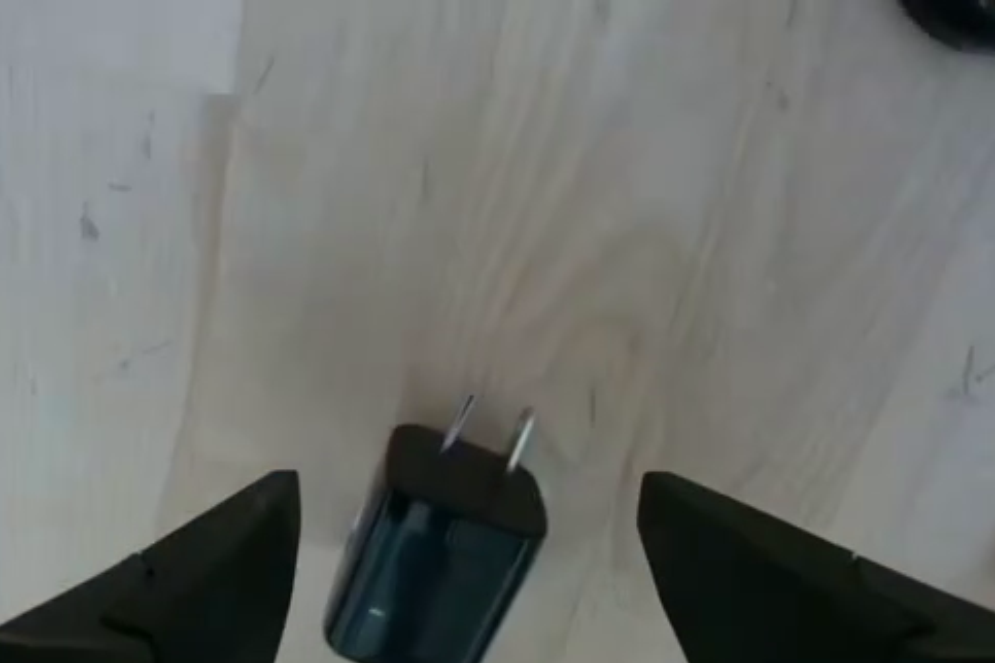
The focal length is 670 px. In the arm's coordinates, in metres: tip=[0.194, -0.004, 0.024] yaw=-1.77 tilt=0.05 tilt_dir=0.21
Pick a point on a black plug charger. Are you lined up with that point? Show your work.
Black plug charger: pixel (437, 561)
Going straight down, the gripper lands at: (464, 461)
Offset right in the image ≈ -0.005 m
Offset up in the image ≈ -0.013 m
Image right, in the arm's axes = (cos(yaw), sin(yaw)) = (cos(-1.77), sin(-1.77)) = (-0.198, -0.980)
Image up, in the arm's axes = (-sin(yaw), cos(yaw)) = (0.980, -0.198)
Move = offset right × image right + offset up × image up = -0.005 × (-0.198, -0.980) + (-0.013) × (0.980, -0.198) = (-0.012, 0.007) m
Target = tip + move = (0.194, -0.004) + (-0.012, 0.007) = (0.182, 0.003) m
Distance to move = √((-0.012)² + 0.007²) = 0.014 m
Lined up (within 0.02 m)? 0.014 < 0.02, so yes
